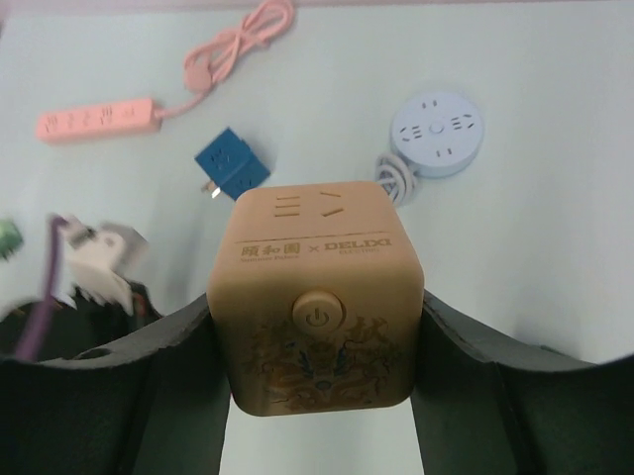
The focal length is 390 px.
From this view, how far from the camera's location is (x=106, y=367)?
5.9cm

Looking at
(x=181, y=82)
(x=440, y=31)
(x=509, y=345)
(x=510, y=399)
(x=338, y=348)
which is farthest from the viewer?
(x=181, y=82)

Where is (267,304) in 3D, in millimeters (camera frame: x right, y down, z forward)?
(-14, 17, 101)

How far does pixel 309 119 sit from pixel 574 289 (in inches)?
13.55

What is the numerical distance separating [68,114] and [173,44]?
185 millimetres

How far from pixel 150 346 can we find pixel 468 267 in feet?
1.227

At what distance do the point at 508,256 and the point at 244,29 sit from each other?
1.455 feet

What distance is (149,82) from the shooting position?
54.8cm

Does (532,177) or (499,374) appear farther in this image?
(532,177)

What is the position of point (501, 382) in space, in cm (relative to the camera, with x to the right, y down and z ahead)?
(3.0, 2.3, 6.3)

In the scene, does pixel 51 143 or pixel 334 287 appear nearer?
pixel 334 287

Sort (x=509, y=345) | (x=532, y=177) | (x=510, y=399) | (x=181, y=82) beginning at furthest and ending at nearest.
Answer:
(x=181, y=82) > (x=532, y=177) > (x=509, y=345) > (x=510, y=399)

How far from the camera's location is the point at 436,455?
0.326 ft

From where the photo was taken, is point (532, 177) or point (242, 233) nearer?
point (242, 233)

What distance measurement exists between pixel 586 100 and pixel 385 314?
0.433 metres

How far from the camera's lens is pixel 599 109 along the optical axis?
0.400 metres

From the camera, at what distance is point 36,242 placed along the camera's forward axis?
0.548 meters

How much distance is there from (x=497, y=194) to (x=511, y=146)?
0.181ft

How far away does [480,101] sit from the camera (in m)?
0.430

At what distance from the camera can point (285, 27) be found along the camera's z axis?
50.8 cm

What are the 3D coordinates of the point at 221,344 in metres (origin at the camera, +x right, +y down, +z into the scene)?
(-0.028, 0.029, 0.108)

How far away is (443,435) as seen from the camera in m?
0.093

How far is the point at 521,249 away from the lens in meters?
0.394
